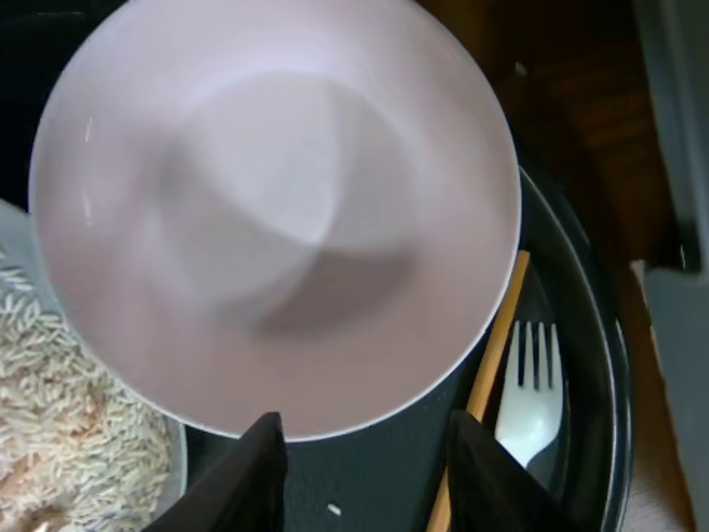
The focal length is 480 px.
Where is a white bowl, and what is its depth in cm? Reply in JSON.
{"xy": [272, 222], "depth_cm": 16.3}
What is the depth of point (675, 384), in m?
0.199
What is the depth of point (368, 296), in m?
0.169
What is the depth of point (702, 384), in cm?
18.3
